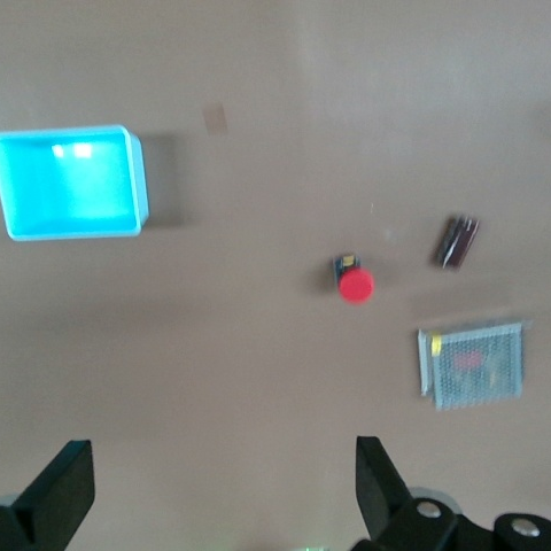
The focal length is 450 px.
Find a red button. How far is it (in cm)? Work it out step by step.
Location: (357, 281)
Edges: (356, 268), (356, 303)
Span in the image = 303 − 268 = 35 px
Physical span ≈ 4.0 cm
Depth = focal length × physical span ÷ span in the image = 450 × 4.0 ÷ 35 = 51.4 cm
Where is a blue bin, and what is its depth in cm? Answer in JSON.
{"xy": [71, 183], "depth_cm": 53.3}
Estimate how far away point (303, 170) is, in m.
0.526
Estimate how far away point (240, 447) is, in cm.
63.4
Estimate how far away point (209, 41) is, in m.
0.488
